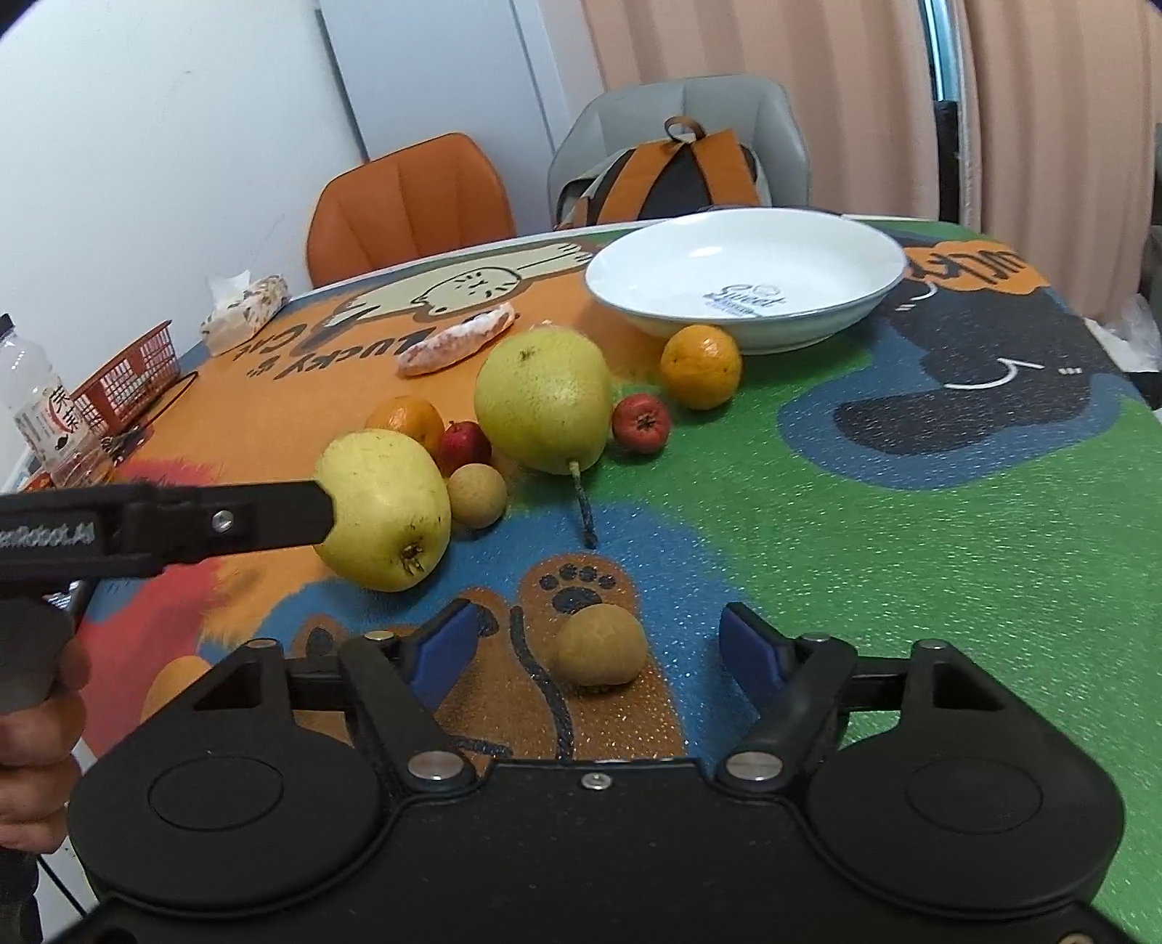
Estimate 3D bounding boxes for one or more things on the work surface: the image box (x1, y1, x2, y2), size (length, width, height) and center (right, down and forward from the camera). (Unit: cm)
- brown longan fruit: [553, 603, 649, 688], [2.9, 1.9, 2.2], [0.6, 5.6, 15.9] cm

